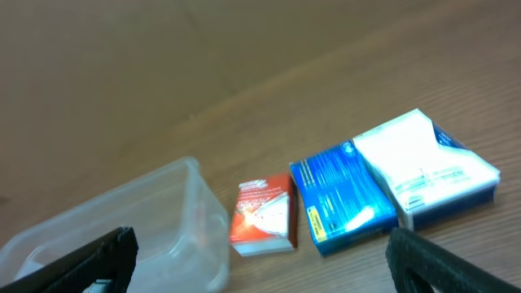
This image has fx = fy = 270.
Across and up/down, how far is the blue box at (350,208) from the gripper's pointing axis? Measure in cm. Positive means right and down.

8.9, 9.1

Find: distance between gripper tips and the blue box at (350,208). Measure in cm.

18.6

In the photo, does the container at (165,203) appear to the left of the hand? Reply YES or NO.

YES.

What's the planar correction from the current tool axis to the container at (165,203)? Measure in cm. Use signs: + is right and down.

-13.2, 15.9

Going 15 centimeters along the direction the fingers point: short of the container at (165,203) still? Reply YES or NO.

YES.

